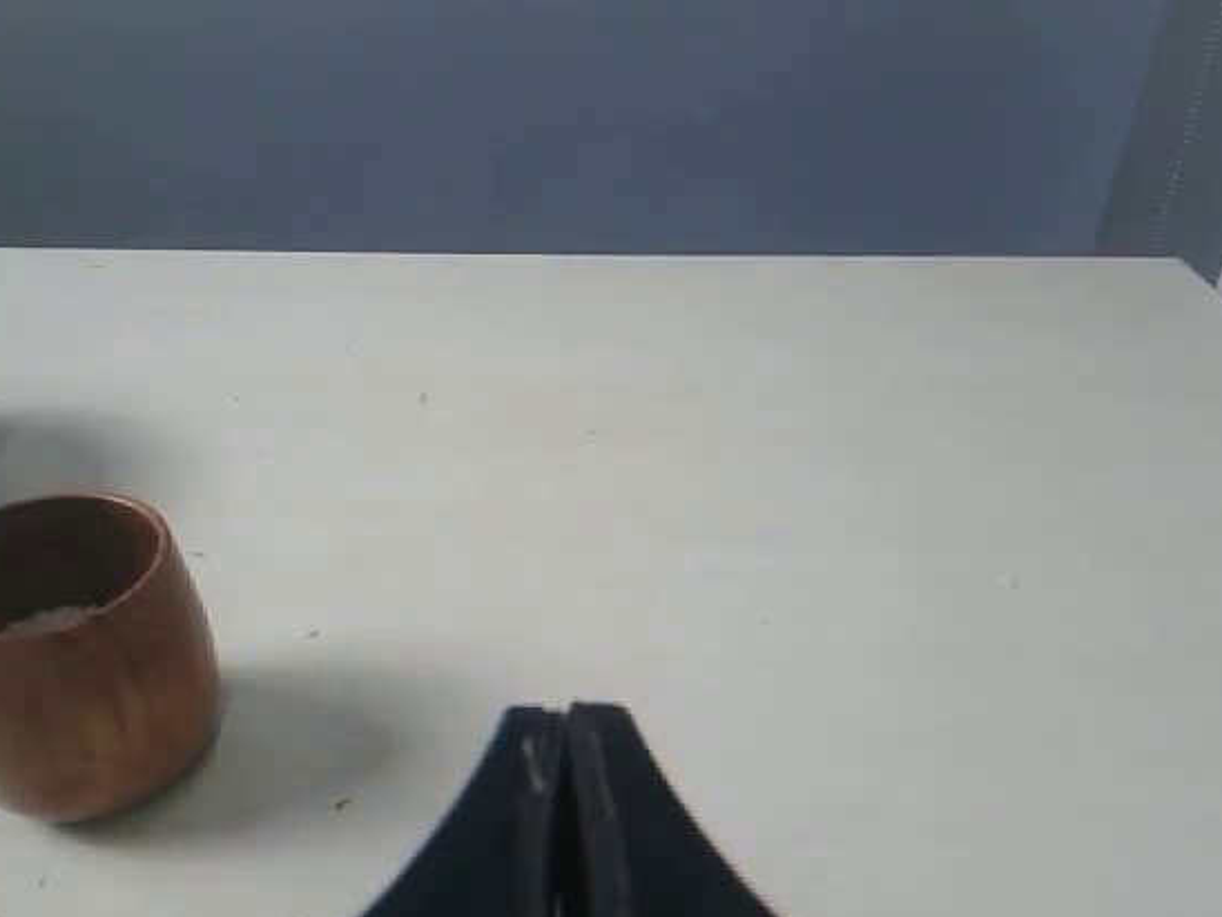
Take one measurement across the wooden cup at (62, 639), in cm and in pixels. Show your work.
True size ≈ 9.4 cm
Edges: (25, 500), (110, 814)
Size in the image = √((110 − 25)² + (814 − 500)²) = 325 px
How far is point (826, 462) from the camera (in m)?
0.479
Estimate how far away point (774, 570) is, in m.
0.419
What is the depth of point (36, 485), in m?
0.465
